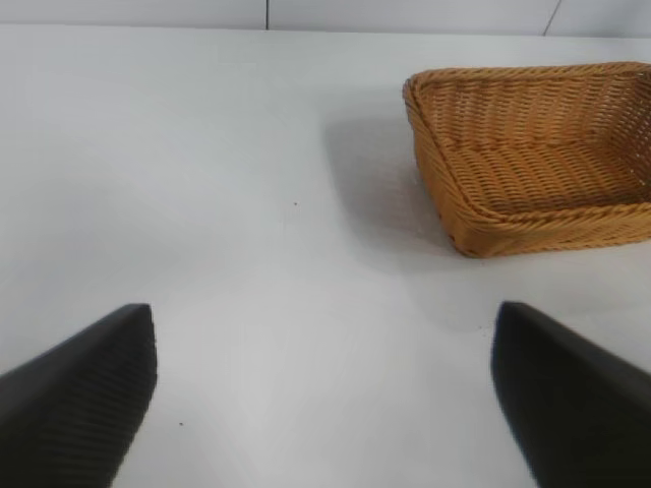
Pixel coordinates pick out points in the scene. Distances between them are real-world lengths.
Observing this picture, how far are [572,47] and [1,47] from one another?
708mm

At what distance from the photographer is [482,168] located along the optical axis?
52.7cm

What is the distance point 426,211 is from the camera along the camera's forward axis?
50.1cm

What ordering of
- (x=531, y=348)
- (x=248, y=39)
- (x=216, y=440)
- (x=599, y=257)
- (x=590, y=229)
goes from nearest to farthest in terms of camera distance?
(x=531, y=348) < (x=216, y=440) < (x=590, y=229) < (x=599, y=257) < (x=248, y=39)

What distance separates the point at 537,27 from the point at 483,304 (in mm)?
467

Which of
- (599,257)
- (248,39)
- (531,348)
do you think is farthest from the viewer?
(248,39)

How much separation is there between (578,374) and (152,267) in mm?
390

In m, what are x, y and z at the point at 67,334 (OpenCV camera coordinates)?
(-0.193, 0.076, 0.386)

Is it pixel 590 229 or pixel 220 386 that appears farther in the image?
pixel 590 229

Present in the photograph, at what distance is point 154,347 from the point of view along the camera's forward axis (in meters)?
0.125

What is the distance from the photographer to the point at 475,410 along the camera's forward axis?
15.06 inches

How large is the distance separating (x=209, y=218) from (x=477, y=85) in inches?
11.05

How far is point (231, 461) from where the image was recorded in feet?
1.126

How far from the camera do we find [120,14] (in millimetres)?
635

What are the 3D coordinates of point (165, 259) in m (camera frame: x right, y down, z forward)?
(-0.138, 0.024, 0.436)

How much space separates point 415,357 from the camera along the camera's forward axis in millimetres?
404

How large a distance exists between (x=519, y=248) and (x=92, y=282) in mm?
351

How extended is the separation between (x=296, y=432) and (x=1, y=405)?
0.305 metres

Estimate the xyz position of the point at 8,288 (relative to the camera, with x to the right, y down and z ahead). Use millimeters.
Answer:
(-247, 44, 405)

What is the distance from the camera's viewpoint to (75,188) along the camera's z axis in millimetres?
474

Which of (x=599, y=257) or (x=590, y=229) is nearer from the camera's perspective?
(x=590, y=229)

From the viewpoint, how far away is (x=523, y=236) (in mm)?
403

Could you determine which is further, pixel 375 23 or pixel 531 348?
pixel 375 23
